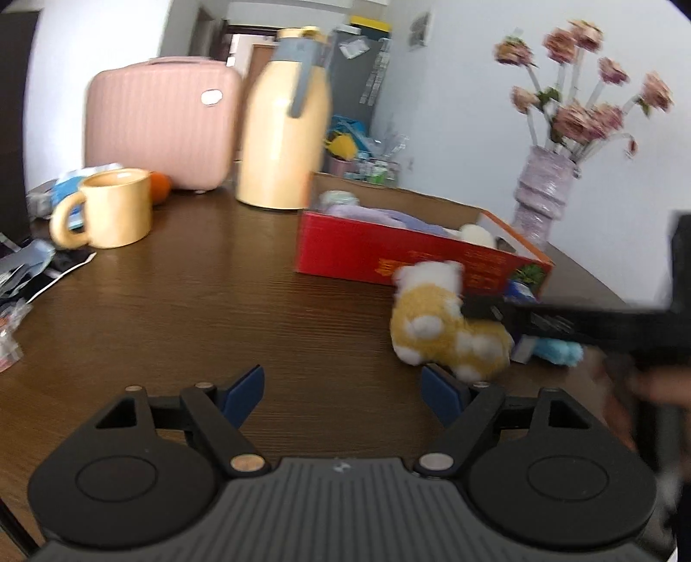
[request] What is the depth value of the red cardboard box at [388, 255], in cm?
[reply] 33.9 cm
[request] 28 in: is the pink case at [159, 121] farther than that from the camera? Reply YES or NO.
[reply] NO
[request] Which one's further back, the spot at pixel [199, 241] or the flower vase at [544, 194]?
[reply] the flower vase at [544, 194]
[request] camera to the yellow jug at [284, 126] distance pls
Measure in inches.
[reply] 17.5 in
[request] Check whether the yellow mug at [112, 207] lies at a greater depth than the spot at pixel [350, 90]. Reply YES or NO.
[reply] NO
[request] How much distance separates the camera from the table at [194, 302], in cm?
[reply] 26.7 cm
